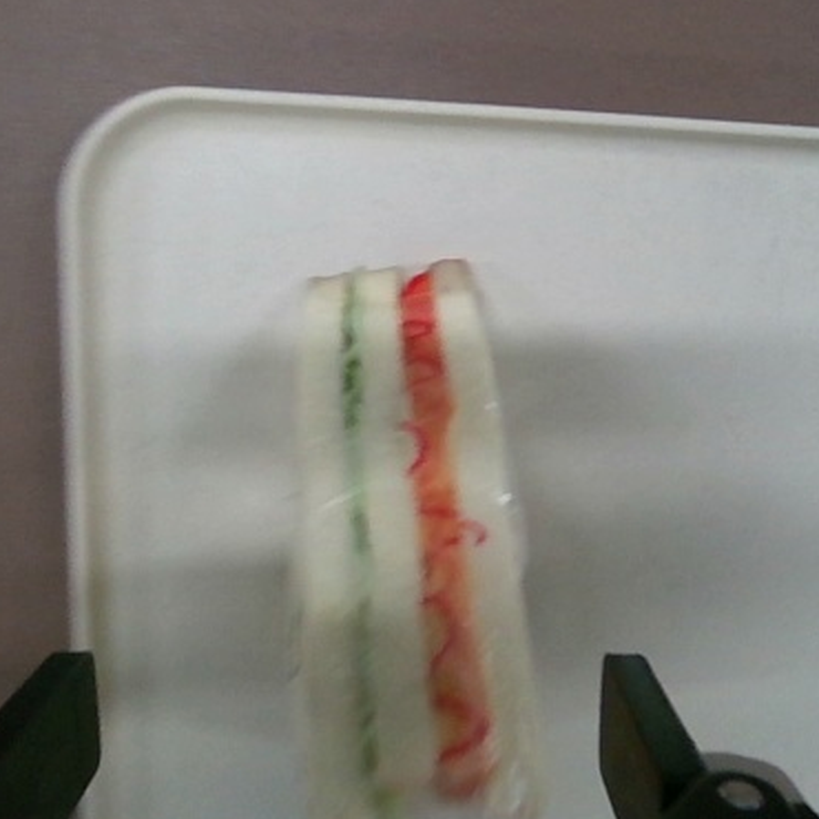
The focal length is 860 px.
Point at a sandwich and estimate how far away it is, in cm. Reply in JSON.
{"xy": [403, 556], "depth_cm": 18.4}
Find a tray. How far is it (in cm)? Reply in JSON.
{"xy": [811, 403], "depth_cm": 27.5}
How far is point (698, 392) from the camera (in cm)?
27.0
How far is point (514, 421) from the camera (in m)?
0.266
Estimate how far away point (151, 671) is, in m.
0.267
